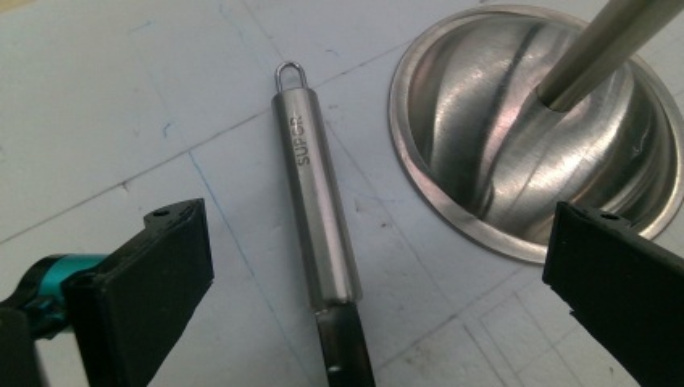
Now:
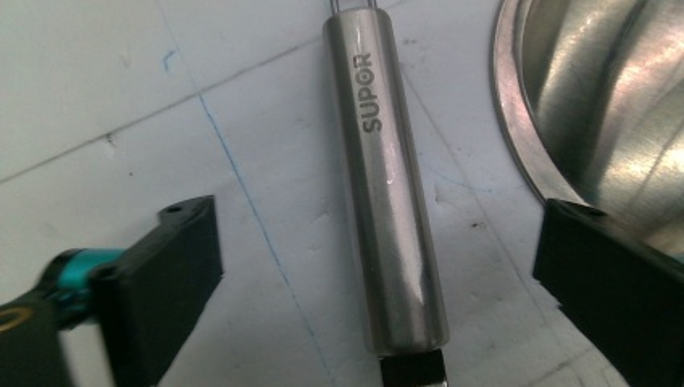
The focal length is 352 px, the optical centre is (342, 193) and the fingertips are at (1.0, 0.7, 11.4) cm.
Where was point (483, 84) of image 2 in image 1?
[384, 131]
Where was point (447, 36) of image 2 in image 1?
[359, 101]
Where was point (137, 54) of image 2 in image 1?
[144, 127]
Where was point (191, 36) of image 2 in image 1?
[182, 112]
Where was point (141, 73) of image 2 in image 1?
[147, 139]
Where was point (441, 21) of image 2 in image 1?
[354, 92]
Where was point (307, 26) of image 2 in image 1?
[262, 101]
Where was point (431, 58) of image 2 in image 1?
[348, 117]
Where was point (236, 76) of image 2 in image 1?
[214, 137]
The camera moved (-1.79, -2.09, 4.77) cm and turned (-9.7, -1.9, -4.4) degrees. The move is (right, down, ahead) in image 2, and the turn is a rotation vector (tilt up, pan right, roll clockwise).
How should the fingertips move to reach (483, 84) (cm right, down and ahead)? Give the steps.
In image 1: (384, 131)
Lens distortion: small
Corrected for the turn = (384, 131) rotated by (9.7, 1.9, 4.4) degrees = (405, 71)
Shift in x = 405 − 483 = -78 px
Pixels from centre = 405 − 342 = 63 px
Depth = (focal length × move right − pixels from centre × move ahead) / shift = (352 × (-1.79) − 63 × 4.77) / (-78) = (-630.08 − 300.51) / (-78) = -930.59 / (-78) = 11.9 cm
Right of the camera = (x − centre x) × depth / focal length = (483 − 342) × 11.9 / 352 = 4.8 cm
Down from the camera = (y − centre y) × depth / focal length = (84 − 193) × 11.9 / 352 = -3.7 cm
Offset = (right, down, depth) − fingertips = (4.8, -3.7, 11.9) − (1.0, 0.7, 11.4) = (3.8, -4.4, 0.5) cm
Would the fingertips close on that exact spot? no
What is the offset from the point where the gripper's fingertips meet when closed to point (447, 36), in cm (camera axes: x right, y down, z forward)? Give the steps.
In image 1: (359, 101)
Lens distortion: small
Corrected for the turn = (359, 101) rotated by (9.7, 1.9, 4.4) degrees = (382, 36)
Shift in x = 382 − 447 = -65 px
Pixels from centre = 382 − 342 = 40 px
Depth = (focal length × move right − pixels from centre × move ahead) / shift = (352 × (-1.79) − 40 × 4.77) / (-65) = (-630.08 − 190.8) / (-65) = -820.88 / (-65) = 12.6 cm
Right of the camera = (x − centre x) × depth / focal length = (447 − 342) × 12.6 / 352 = 3.8 cm
Down from the camera = (y − centre y) × depth / focal length = (36 − 193) × 12.6 / 352 = -5.6 cm
Offset = (right, down, depth) − fingertips = (3.8, -5.6, 12.6) − (1.0, 0.7, 11.4) = (2.8, -6.3, 1.2) cm
Would the fingertips close on that exact spot? no
